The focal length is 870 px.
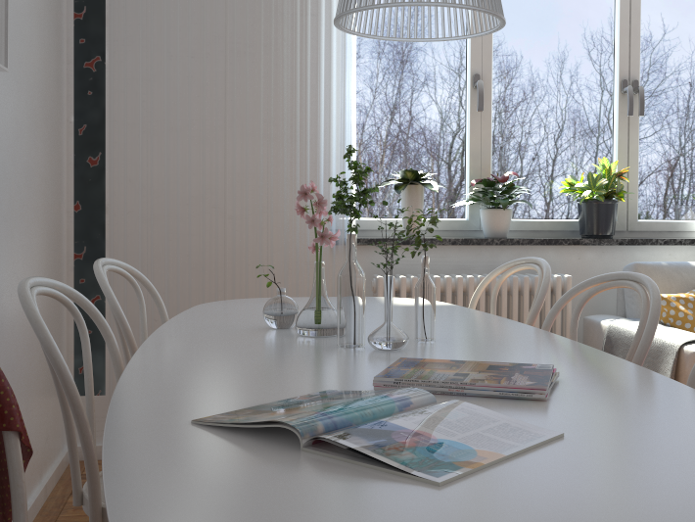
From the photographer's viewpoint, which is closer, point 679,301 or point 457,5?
point 457,5

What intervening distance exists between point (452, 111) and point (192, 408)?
311 centimetres

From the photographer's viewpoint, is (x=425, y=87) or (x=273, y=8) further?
(x=425, y=87)

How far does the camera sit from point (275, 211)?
370 cm

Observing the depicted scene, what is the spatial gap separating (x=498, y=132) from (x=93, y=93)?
1.87 metres

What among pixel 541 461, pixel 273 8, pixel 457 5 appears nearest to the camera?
pixel 541 461

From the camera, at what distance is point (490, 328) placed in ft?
6.85

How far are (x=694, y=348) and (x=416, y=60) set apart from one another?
6.28 feet

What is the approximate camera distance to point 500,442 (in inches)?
40.9

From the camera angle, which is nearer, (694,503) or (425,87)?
(694,503)

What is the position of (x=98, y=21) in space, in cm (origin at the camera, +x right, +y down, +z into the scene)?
(-104, -101, 366)

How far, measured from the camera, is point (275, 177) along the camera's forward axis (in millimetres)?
3694

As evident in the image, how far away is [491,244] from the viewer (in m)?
3.89

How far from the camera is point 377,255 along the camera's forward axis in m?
3.86

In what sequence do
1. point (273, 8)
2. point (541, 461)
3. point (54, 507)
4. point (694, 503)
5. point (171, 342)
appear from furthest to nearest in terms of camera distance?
1. point (273, 8)
2. point (54, 507)
3. point (171, 342)
4. point (541, 461)
5. point (694, 503)

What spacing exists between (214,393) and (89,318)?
2.52 metres

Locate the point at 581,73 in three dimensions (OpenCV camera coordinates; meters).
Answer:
(1.16, -0.92, 4.20)

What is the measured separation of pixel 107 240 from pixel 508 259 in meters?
1.76

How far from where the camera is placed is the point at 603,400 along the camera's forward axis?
1296 mm

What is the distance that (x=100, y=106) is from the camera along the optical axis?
368 centimetres

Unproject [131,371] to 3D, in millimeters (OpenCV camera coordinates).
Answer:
(-373, 191, 1529)

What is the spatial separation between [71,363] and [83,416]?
2259 mm

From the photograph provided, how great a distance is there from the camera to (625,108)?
13.8 ft
